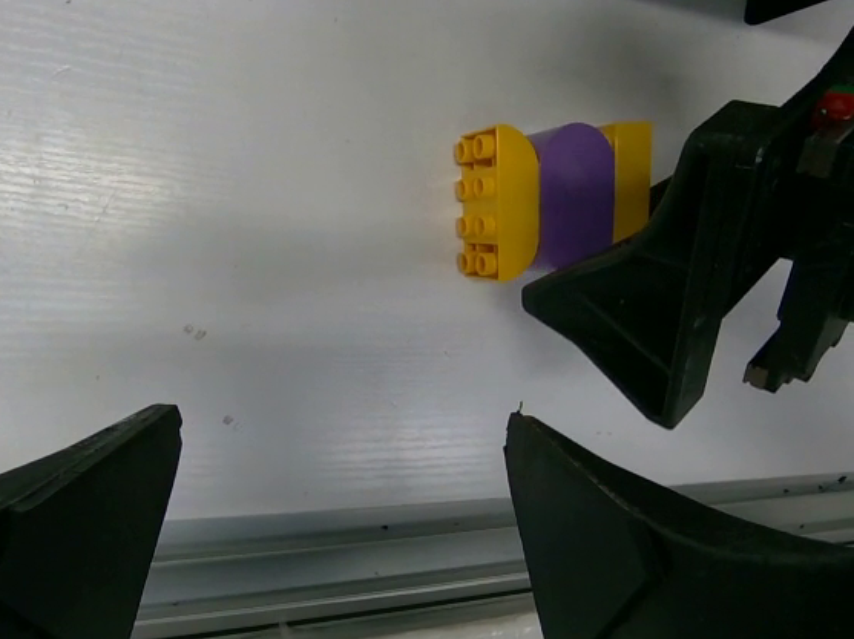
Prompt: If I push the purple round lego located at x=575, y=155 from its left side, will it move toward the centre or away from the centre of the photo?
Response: away from the centre

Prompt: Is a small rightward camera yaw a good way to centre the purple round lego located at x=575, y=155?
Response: yes

